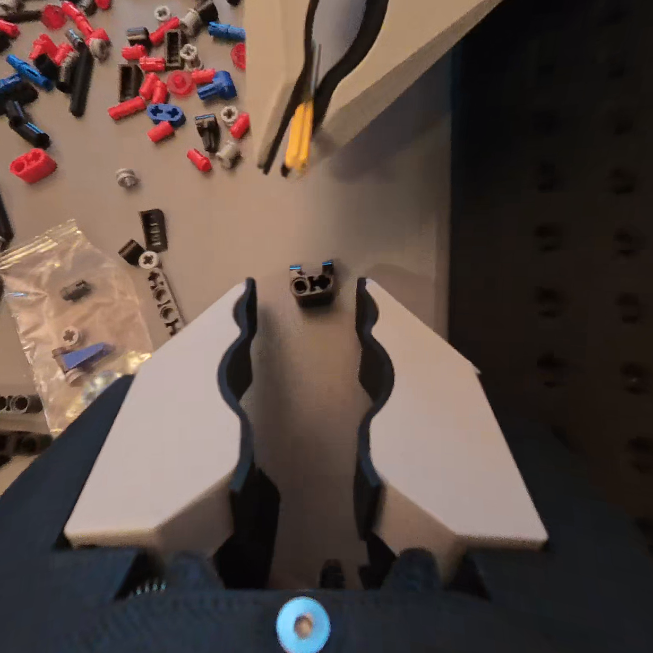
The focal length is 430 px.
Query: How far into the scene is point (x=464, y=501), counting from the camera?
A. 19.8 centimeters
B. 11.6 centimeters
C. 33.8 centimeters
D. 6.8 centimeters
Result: D
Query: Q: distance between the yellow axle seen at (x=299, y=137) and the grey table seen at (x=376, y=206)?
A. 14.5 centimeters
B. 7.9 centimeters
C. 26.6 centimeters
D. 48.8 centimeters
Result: B
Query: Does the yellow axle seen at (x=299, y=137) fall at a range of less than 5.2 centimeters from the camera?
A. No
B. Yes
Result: A
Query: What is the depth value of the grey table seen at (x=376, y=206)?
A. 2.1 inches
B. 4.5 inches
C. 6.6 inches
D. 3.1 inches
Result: C
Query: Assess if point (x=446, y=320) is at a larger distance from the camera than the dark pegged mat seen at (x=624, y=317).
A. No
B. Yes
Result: B
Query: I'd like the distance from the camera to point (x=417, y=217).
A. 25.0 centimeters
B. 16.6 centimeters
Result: B
